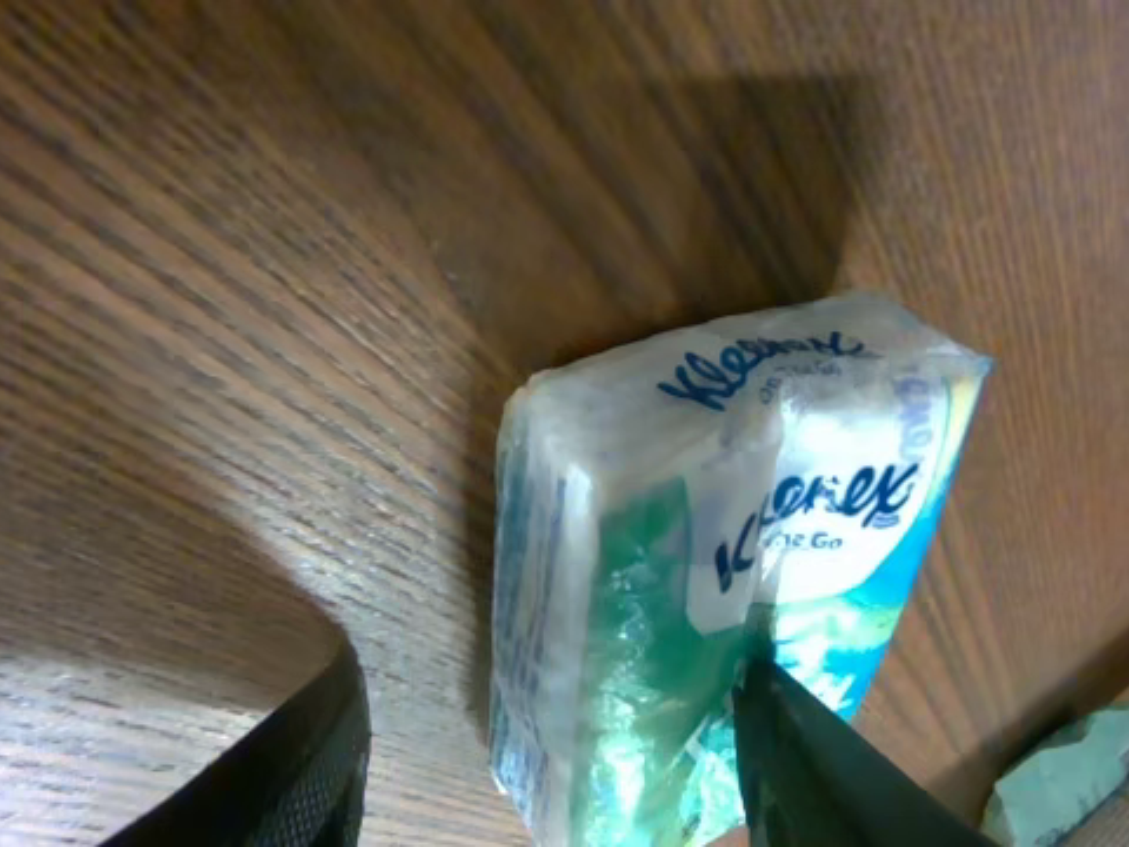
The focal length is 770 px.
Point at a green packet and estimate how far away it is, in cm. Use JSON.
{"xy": [730, 455], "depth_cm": 7.1}
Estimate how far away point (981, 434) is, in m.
0.147
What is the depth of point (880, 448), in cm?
7.9
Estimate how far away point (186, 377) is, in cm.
6.6
